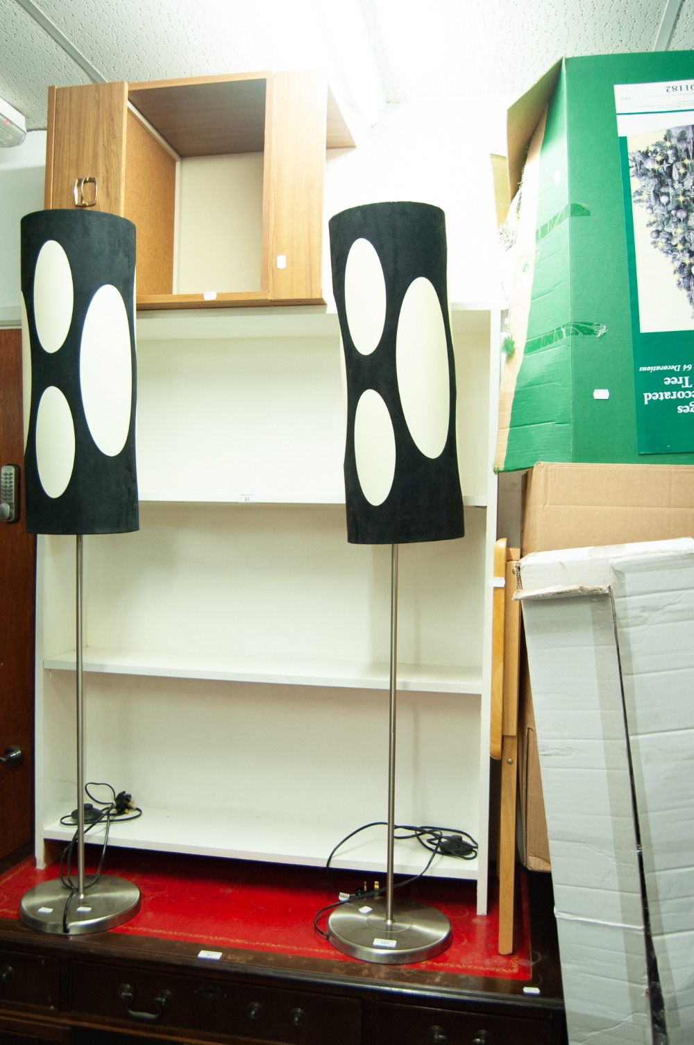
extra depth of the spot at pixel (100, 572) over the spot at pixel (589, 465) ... 0.7 m
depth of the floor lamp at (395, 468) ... 2.0 m
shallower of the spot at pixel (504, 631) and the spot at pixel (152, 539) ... the spot at pixel (504, 631)
